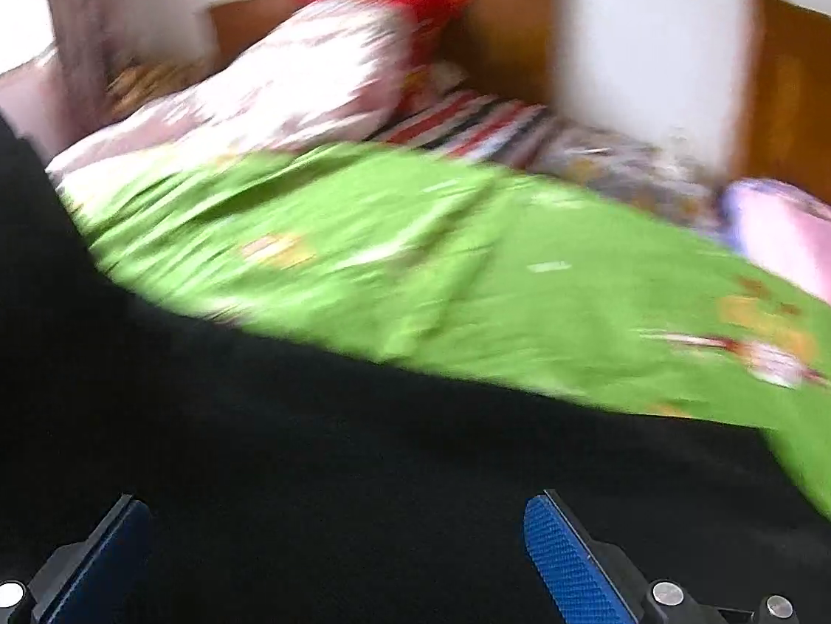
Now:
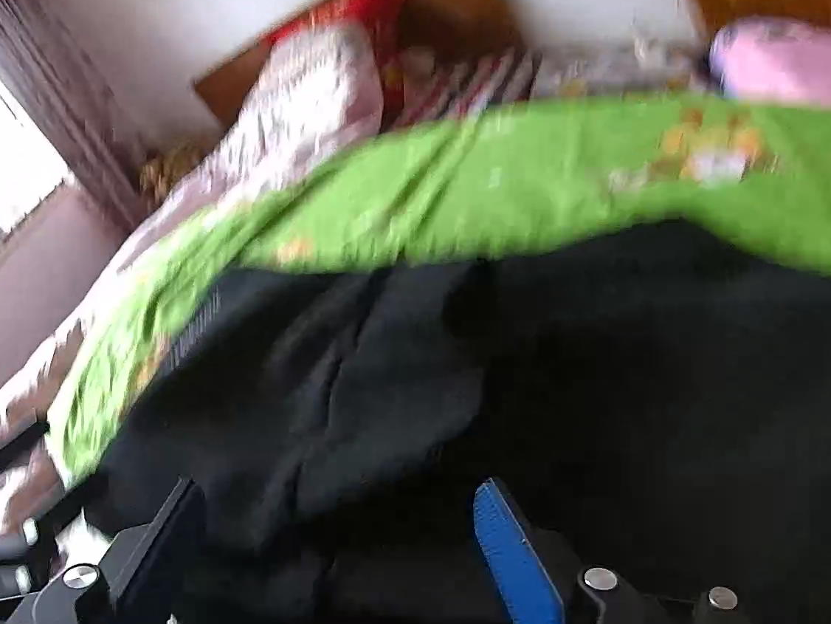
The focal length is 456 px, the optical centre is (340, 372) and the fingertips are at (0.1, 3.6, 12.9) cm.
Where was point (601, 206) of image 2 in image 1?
[666, 366]
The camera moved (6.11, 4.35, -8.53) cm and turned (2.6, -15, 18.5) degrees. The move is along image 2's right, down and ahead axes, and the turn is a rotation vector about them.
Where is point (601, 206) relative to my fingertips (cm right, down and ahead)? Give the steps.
Match in image 1: (666, 366)
Lens distortion: too large to triangulate
Depth: about 25.3 cm
Right of the camera: about 17.4 cm
Down from the camera: about -11.1 cm
Offset = (right, down, depth) - fingertips = (17.4, -11.1, 25.3) - (0.1, 3.6, 12.9) = (17.3, -14.7, 12.4) cm
Between the fingers? no
